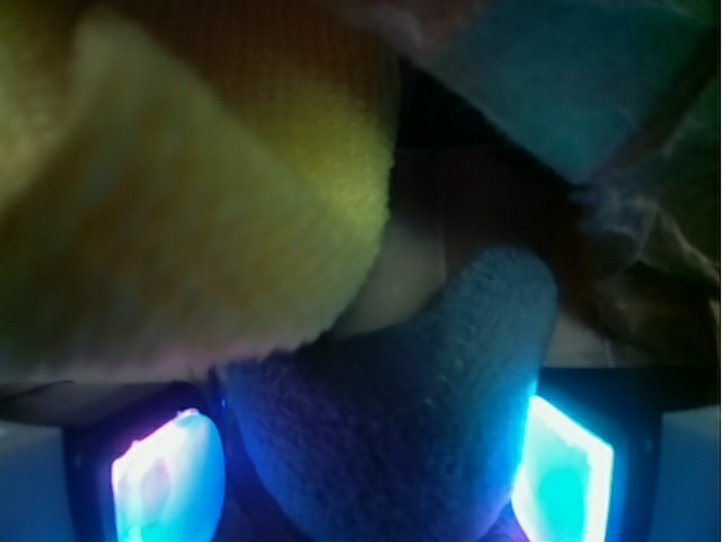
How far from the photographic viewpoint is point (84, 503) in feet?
0.146

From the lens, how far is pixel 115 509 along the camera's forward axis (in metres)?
0.049

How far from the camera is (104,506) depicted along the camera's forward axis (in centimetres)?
4.7

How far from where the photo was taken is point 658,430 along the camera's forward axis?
42 mm

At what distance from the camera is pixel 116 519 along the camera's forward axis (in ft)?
0.160
